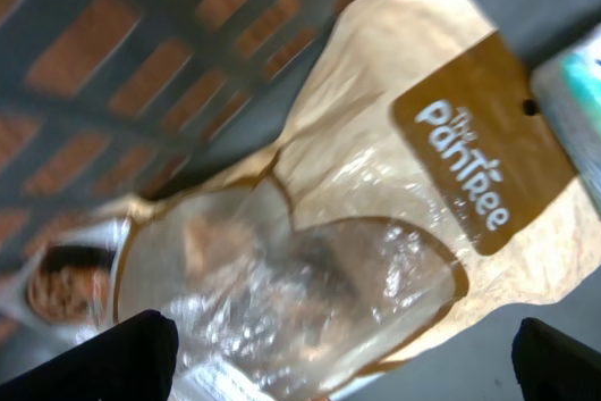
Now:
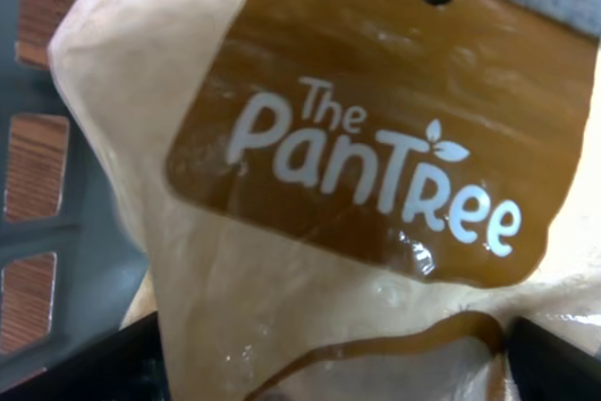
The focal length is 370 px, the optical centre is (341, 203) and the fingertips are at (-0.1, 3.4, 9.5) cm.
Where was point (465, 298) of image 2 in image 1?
[461, 241]
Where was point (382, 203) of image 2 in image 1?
[459, 176]
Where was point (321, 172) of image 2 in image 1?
[445, 149]
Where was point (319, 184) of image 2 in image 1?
[441, 152]
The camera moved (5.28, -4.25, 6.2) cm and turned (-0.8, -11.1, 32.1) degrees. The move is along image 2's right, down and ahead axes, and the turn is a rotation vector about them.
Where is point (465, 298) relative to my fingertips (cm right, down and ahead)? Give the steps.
Match in image 1: (461, 241)
Lens distortion: small
Corrected for the turn = (461, 241) rotated by (0.8, 11.1, -32.1) degrees = (544, 143)
Disparity in y = 143 - 298 = -155 px
Pixels from centre = 143 - 203 = -60 px
Depth = (focal length * move down - pixels from centre * move ahead) / disparity = (370 * (-4.25) - (-60) * 6.2) / (-155) = (-1572.5 - (-372)) / (-155) = -1200.5 / (-155) = 7.7 cm
Right of the camera = (x - centre x) * depth / focal length = (465 - 341) * 7.7 / 370 = 2.6 cm
Down from the camera = (y - centre y) * depth / focal length = (298 - 203) * 7.7 / 370 = 2.0 cm
From the fingertips = (right, down, depth) - fingertips = (2.6, 2.0, 7.7) - (-0.1, 3.4, 9.5) = (2.7, -1.4, -1.8) cm
Is that point where the fingertips would close? no
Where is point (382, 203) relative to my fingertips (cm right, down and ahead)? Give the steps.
Match in image 1: (459, 176)
Lens distortion: small
Corrected for the turn = (459, 176) rotated by (0.8, 11.1, -32.1) degrees = (503, 85)
Disparity in x = 503 - 382 = 121 px
Pixels from centre = 503 - 341 = 162 px
Depth = (focal length * move right - pixels from centre * move ahead) / disparity = (370 * 5.28 - 162 * 6.2) / 121 = (1953.6 - 1004.4) / 121 = 949.2 / 121 = 7.8 cm
Right of the camera = (x - centre x) * depth / focal length = (382 - 341) * 7.8 / 370 = 0.9 cm
Down from the camera = (y - centre y) * depth / focal length = (203 - 203) * 7.8 / 370 = 0.0 cm
From the fingertips = (right, down, depth) - fingertips = (0.9, 0.0, 7.8) - (-0.1, 3.4, 9.5) = (1.0, -3.4, -1.7) cm
Is that point where the fingertips would close? no
